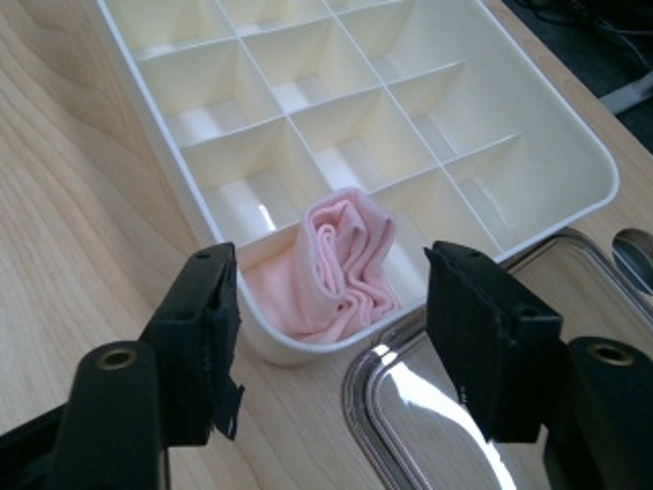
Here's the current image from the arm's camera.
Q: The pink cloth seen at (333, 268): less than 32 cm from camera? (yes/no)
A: Yes
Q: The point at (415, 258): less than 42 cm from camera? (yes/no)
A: Yes
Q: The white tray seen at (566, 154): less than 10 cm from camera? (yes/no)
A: No
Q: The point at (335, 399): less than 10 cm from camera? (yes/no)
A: No
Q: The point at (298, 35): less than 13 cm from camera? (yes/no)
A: No
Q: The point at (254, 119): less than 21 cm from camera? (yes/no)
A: No
